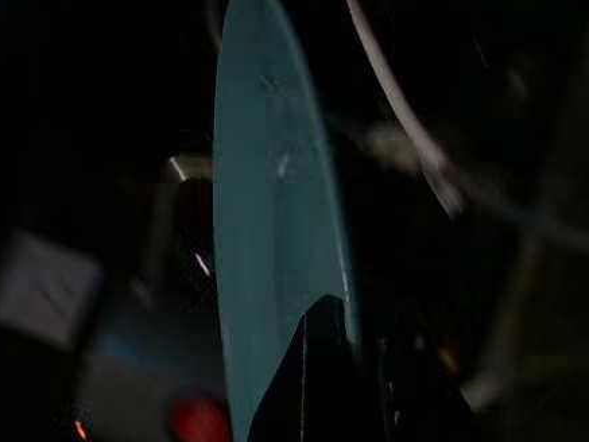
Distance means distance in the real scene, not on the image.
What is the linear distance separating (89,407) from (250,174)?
0.684 ft

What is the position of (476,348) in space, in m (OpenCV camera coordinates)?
(0.134, 0.093, 0.392)

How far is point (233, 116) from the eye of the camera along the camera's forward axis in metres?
0.23

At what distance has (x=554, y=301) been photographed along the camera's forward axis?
0.39 metres

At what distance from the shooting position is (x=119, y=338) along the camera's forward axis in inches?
13.86

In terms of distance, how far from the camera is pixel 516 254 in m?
0.41

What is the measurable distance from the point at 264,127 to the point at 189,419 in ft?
0.69

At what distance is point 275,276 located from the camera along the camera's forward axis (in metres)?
0.21

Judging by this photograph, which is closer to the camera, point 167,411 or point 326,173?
point 326,173

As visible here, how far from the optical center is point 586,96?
0.44 meters

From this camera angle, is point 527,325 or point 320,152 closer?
point 320,152

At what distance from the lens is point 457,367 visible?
393 mm

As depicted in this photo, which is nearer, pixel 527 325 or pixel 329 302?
pixel 329 302

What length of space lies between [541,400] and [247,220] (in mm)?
256

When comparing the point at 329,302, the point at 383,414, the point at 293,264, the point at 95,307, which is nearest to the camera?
the point at 383,414

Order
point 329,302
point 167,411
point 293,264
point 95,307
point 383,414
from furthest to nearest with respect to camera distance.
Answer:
1. point 95,307
2. point 167,411
3. point 293,264
4. point 329,302
5. point 383,414

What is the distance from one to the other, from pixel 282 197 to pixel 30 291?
0.37 m

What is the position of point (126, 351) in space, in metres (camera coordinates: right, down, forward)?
(-0.107, 0.083, 0.348)

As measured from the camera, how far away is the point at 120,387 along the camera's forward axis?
33.8cm

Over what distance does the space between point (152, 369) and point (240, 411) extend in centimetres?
11.4

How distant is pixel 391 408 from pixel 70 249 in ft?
1.55

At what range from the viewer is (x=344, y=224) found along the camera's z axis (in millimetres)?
97

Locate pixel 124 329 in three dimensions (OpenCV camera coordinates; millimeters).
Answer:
(-111, 71, 357)
